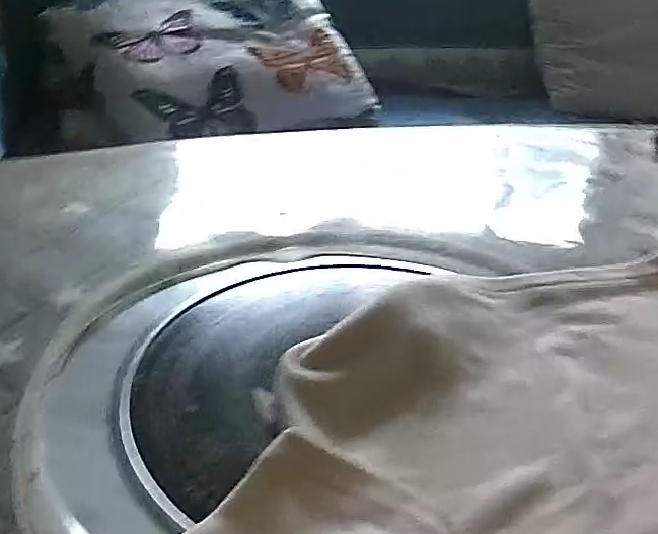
> distance the surface at x=646, y=11 and the surface at x=617, y=215
Tell me briefly.
Around 174.7 cm.
> How much further from the lens than the surface at x=483, y=227 is the surface at x=631, y=118? Tell me briefly.
Something like 146.1 cm.
> Please report the distance between the lens and the surface at x=483, y=208. Tell me briefly.
Estimated at 52.1 cm.
> What's the range from the camera to the surface at x=646, y=11? Tell me briefly.
It's about 195.6 cm away.
> What's the z-distance of the surface at x=617, y=215 from the camera? Tell me briefly.
Around 53.0 cm.
> For the log: distance between the surface at x=483, y=227 and the surface at x=258, y=246? Tell me briefly.
approx 15.2 cm
